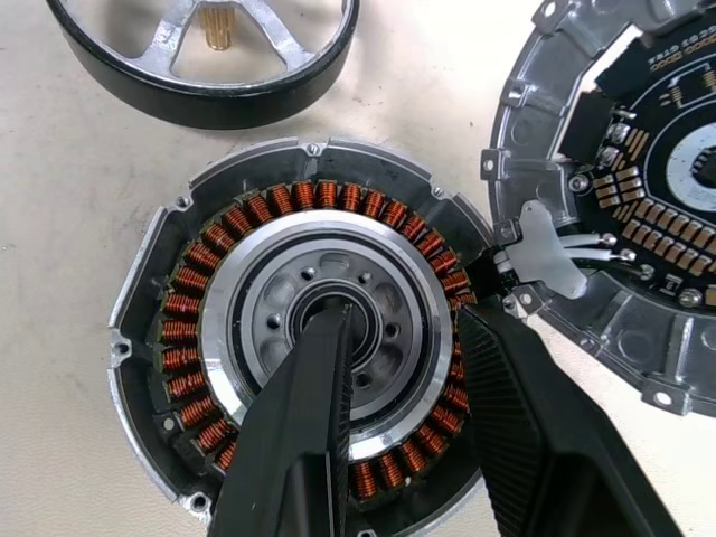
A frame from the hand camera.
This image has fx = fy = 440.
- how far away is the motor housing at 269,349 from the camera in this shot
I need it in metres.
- 0.102 m.
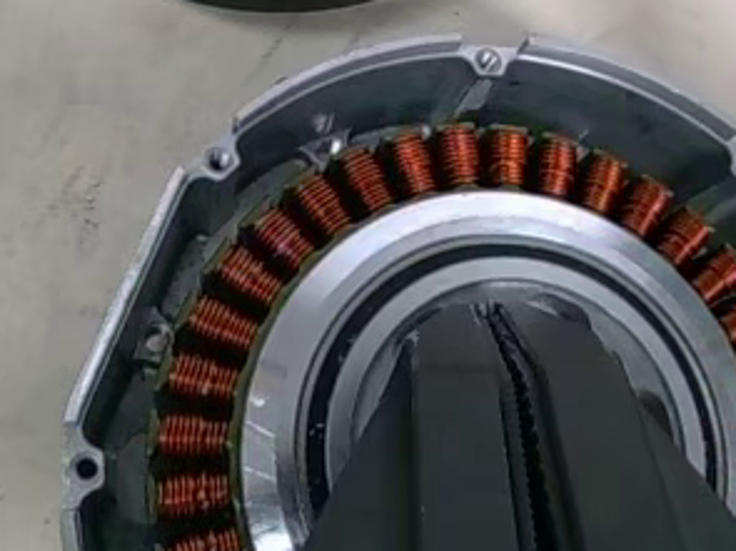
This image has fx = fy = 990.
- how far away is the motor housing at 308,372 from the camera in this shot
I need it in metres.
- 0.103 m.
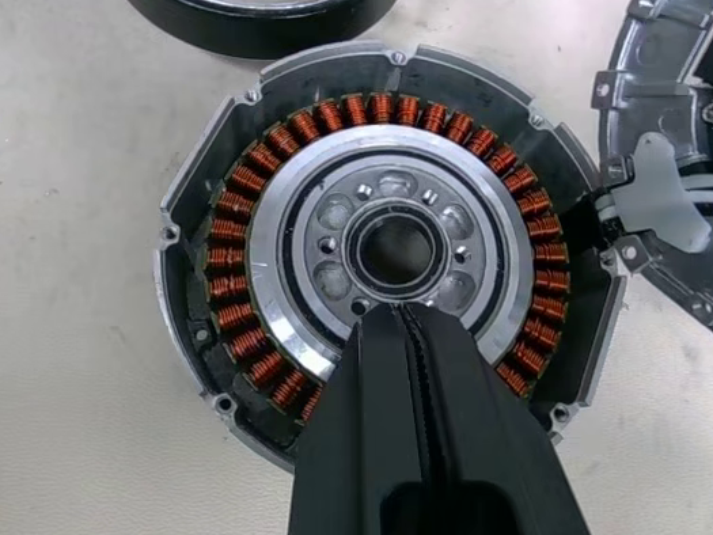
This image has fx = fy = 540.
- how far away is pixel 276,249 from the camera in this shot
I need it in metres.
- 0.107 m.
